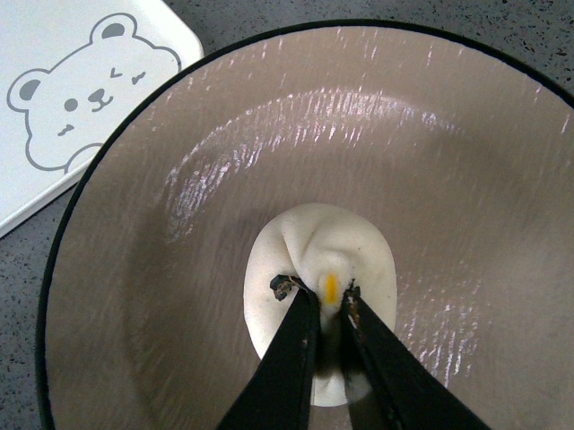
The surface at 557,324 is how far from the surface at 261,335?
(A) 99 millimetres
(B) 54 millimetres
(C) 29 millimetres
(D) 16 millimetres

A

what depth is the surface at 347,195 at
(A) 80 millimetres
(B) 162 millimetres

B

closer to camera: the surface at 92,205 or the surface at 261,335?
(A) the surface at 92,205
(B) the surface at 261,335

B

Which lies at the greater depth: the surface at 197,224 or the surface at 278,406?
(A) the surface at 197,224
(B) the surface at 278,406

A

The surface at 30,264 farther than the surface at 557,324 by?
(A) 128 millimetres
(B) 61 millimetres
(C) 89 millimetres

C

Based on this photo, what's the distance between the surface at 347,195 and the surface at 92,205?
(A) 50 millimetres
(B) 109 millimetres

B

